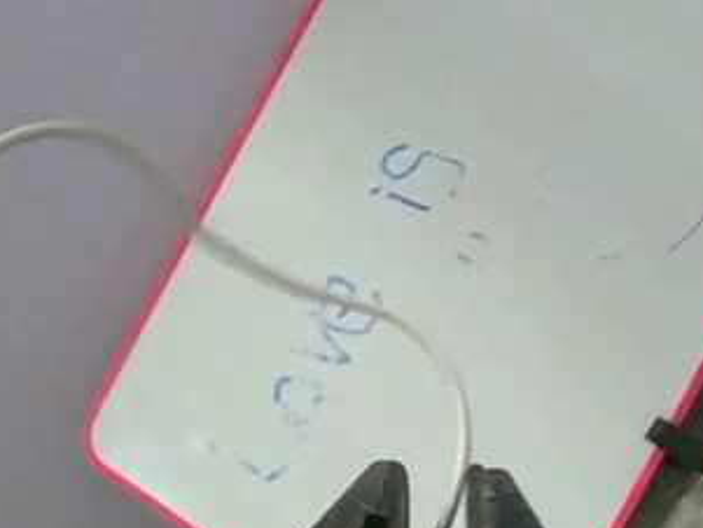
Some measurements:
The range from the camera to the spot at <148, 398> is 58.7 centimeters.
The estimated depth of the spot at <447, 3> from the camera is 57.0 centimeters.
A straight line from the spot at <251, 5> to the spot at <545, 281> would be 24.3 centimeters long.
